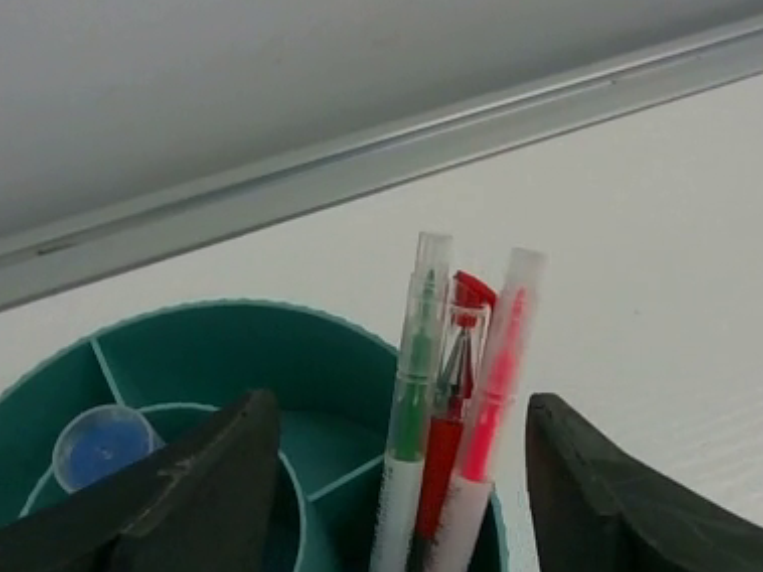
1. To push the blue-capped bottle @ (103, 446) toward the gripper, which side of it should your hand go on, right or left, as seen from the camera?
left
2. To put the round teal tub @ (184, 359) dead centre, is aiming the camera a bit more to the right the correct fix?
no
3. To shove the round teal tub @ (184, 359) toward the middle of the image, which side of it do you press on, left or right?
left
